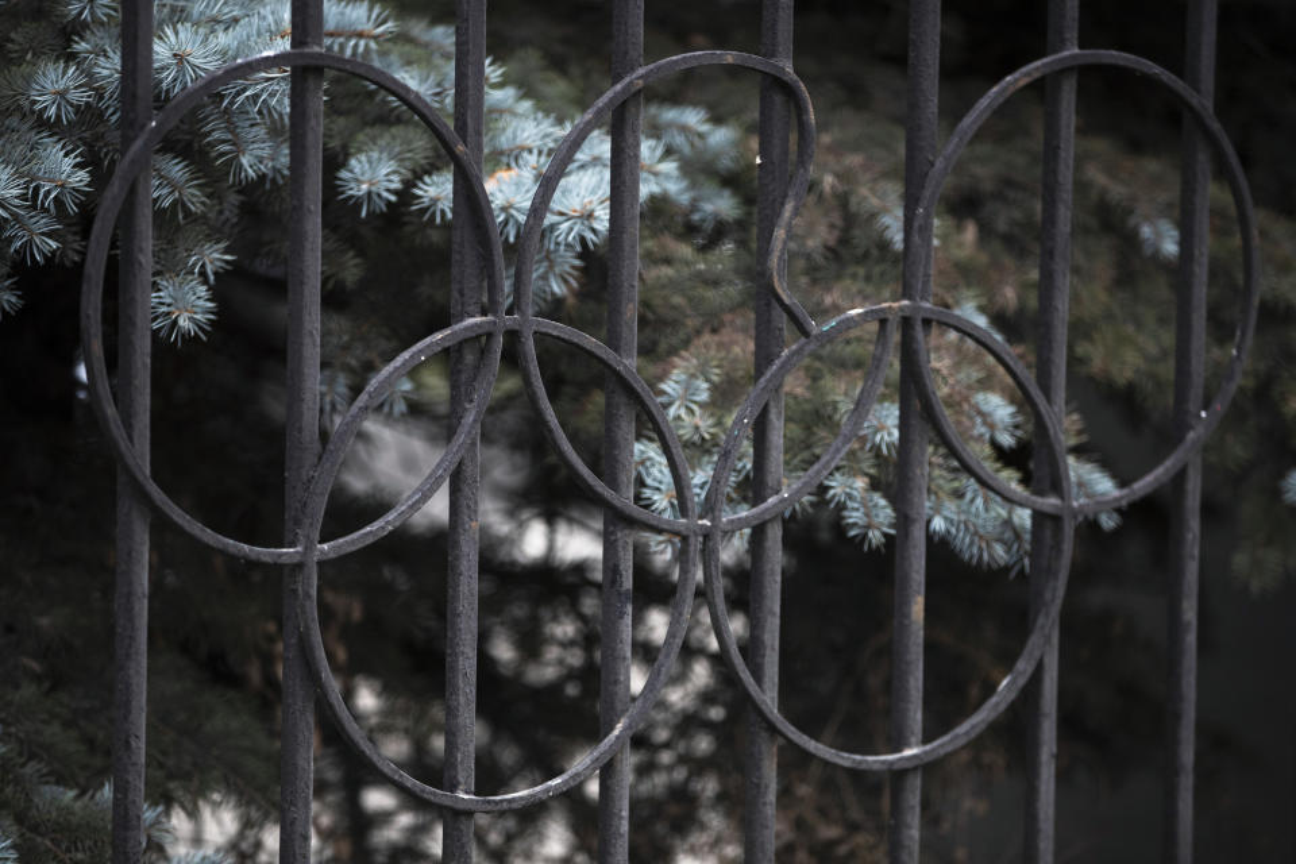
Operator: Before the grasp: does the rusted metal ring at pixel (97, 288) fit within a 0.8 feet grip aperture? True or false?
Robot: False.
